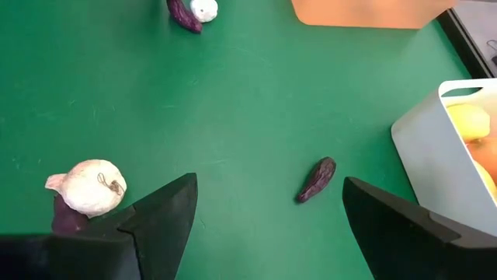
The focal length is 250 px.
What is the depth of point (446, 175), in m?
0.249
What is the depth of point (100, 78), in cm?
26.5
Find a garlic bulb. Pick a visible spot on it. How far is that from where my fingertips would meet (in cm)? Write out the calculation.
Where the fingertips would meet: pixel (274, 183), depth ≈ 10.9 cm
Garlic bulb: pixel (90, 187), depth ≈ 18.6 cm
Ahead = object depth - fingertip depth = 18.6 - 10.9 = 7.7 cm
Right of the fingertips ≈ -13.0 cm
Down from the fingertips ≈ 1.6 cm
Total distance = sqrt(ahead^2 + right^2 + down^2) = sqrt(7.7^2 + (-13.0)^2 + 1.6^2) = 15.2 cm
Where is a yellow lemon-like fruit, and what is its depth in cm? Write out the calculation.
Pixel: (470, 117)
Edges: (464, 104), (479, 137)
Size in the image = sqrt((479 - 464)^2 + (137 - 104)^2) = 36 px
True size ≈ 4.3 cm
Distance from the camera = focal length * true size / size in the image = 250 * 4.3 / 36 = 29.9 cm
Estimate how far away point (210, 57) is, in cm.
30.8
